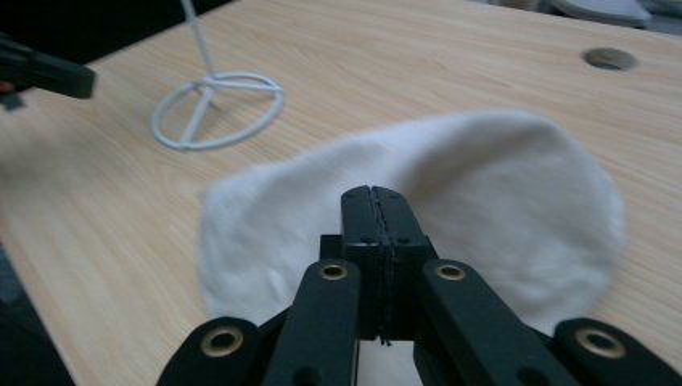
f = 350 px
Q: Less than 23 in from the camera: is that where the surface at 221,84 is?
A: Yes
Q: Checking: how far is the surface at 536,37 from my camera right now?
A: 415 mm
